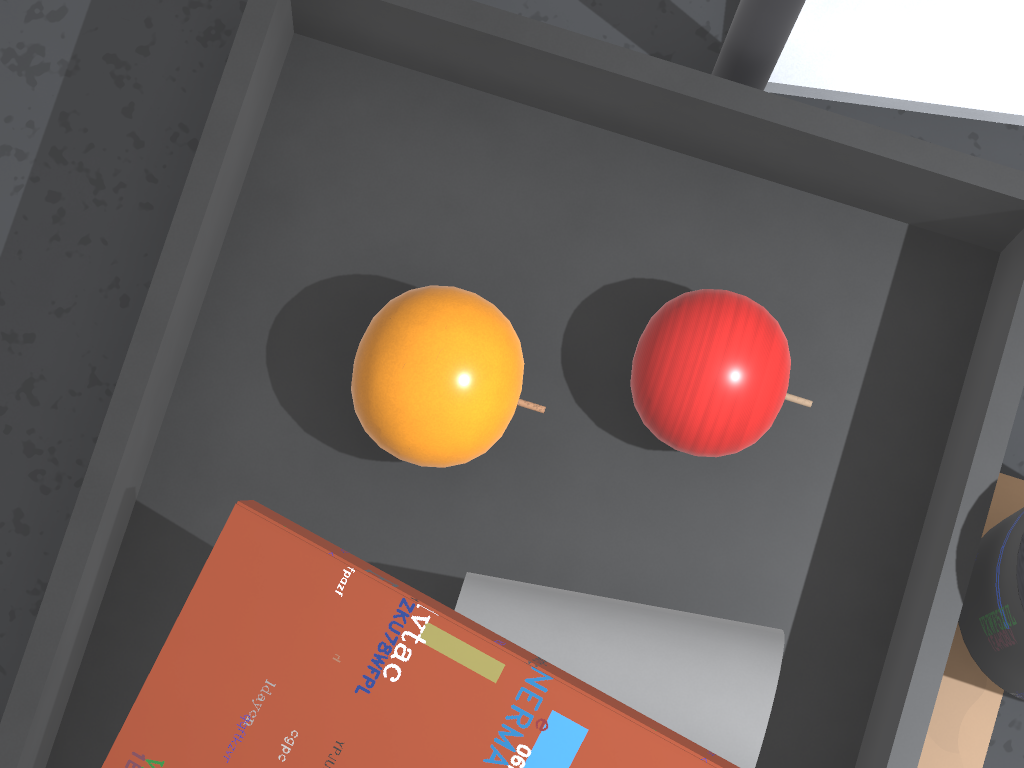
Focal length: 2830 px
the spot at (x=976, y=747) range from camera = 103.7 cm
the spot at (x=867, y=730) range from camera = 102.8 cm
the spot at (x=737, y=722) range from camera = 94.2 cm
